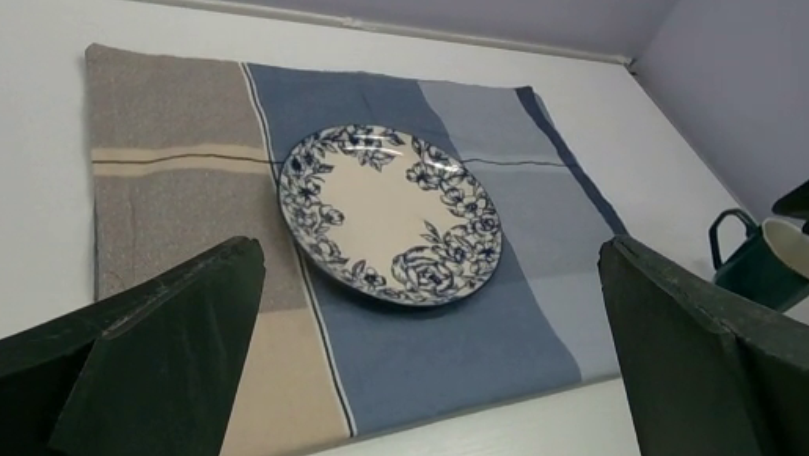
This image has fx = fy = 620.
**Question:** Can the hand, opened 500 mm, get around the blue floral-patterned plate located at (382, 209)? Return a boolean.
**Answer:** true

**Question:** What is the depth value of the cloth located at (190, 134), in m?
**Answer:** about 0.543 m

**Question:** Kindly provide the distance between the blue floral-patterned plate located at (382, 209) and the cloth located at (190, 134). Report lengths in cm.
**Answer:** about 18.3 cm

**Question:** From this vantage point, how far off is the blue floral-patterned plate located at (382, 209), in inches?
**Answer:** about 22.7 in

